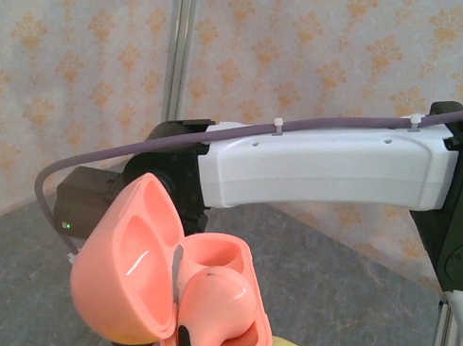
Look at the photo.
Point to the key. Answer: I can't find the key in this picture.
Find a seated earbud. Give the pixel, then the depth in mm. Answer: <213, 304>, 66 millimeters
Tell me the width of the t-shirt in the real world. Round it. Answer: I can't tell, because I don't see any t-shirt.
